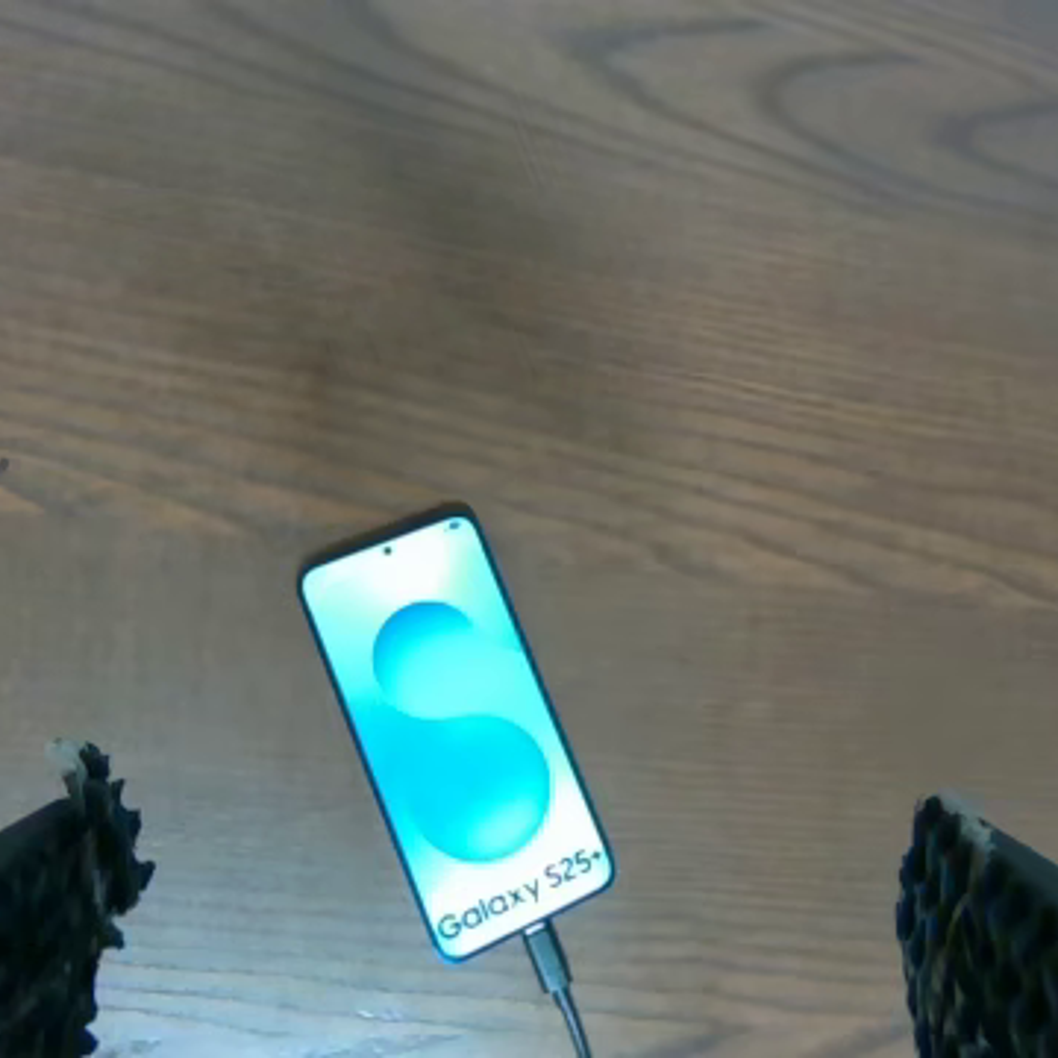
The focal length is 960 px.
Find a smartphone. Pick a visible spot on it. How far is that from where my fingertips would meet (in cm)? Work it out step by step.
Where the fingertips would meet: pixel (511, 867), depth ≈ 9.5 cm
Smartphone: pixel (471, 768), depth ≈ 36.5 cm
Ahead = object depth − fingertip depth = 36.5 − 9.5 = 27.0 cm
Right of the fingertips ≈ -1.8 cm
Down from the fingertips ≈ 5.8 cm
Total distance = √(ahead² + right² + down²) = √(27.0² + (-1.8)² + 5.8²) = 27.7 cm
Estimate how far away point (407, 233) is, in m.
0.413
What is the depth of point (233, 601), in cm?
36.6
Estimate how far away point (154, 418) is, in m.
0.373
